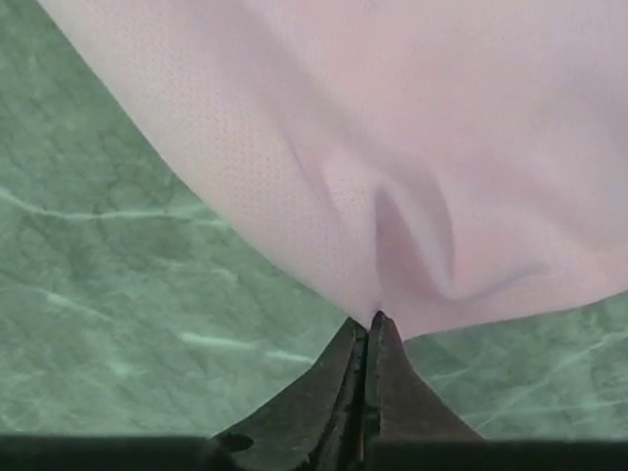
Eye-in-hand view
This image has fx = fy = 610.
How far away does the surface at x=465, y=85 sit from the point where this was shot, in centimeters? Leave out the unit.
16.3

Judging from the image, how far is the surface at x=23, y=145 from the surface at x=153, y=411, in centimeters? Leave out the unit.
9.9

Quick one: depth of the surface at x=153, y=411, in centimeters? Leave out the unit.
22.2

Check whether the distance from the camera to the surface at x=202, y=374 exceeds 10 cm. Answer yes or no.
Yes.

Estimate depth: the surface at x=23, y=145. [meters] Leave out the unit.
0.186

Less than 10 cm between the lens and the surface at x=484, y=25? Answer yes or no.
No.

